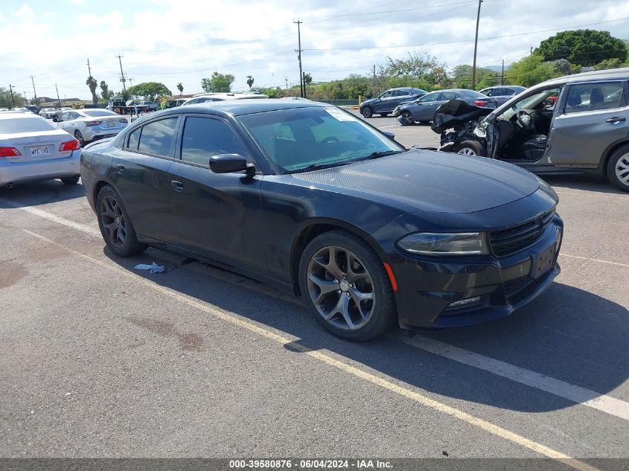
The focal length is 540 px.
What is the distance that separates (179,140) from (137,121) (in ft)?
3.30

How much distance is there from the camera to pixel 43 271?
567cm

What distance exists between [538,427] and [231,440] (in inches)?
62.0

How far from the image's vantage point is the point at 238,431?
112 inches

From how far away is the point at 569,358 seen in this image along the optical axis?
11.1ft

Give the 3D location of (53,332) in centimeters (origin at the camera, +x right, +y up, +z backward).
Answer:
(-203, -75, -421)

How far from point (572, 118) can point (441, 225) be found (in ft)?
20.1

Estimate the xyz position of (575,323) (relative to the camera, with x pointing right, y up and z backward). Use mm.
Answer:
(1849, -622, -3832)

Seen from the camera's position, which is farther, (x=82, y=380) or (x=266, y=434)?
(x=82, y=380)

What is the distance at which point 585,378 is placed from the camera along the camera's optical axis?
3166 mm

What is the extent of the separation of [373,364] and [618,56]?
8296cm

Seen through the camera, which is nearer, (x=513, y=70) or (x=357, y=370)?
(x=357, y=370)

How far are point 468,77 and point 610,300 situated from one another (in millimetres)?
59254

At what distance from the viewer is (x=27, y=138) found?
32.4 feet

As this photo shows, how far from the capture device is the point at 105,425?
297cm

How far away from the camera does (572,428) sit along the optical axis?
8.95 ft

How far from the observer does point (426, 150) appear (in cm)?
491

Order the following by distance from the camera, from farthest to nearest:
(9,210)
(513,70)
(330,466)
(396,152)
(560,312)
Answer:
(513,70)
(9,210)
(396,152)
(560,312)
(330,466)

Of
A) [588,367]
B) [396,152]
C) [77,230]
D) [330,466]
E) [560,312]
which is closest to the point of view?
[330,466]

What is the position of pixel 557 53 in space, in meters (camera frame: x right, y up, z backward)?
(34.14, 25.48, -75.94)

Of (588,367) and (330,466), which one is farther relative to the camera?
(588,367)

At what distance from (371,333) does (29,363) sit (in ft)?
7.74

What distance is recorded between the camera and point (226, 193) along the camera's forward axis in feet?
14.2
